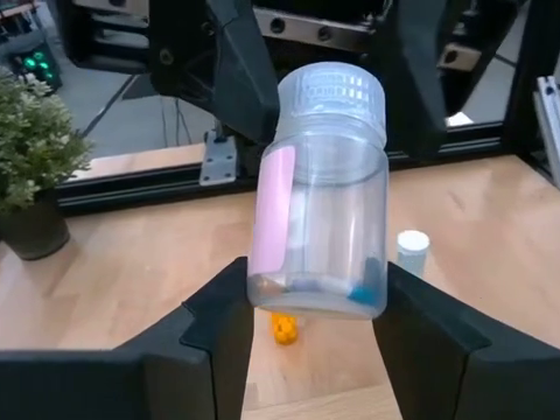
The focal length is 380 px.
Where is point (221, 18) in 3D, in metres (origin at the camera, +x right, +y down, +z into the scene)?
(-0.017, -0.054, 0.107)

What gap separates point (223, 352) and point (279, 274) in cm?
1.9

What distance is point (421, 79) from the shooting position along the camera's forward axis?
0.111m

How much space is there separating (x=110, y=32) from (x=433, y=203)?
1.341ft

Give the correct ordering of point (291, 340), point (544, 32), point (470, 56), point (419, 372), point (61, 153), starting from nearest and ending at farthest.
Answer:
point (419, 372), point (470, 56), point (291, 340), point (61, 153), point (544, 32)

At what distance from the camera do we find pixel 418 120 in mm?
107

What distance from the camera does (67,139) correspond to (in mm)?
411

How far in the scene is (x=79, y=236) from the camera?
0.497m

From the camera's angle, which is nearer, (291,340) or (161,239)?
(291,340)

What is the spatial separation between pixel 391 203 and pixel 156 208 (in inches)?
12.47

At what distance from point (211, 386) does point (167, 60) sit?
0.399ft

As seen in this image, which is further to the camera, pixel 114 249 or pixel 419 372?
pixel 114 249

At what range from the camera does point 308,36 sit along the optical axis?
156 millimetres

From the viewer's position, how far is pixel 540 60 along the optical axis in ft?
1.514

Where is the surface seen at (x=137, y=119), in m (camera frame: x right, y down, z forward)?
(-1.154, -0.729, 3.030)

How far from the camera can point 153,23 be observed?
0.133m

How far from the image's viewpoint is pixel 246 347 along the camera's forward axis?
0.089 metres

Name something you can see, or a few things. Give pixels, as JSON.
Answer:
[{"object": "clear medicine bottle", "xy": [320, 200]}]
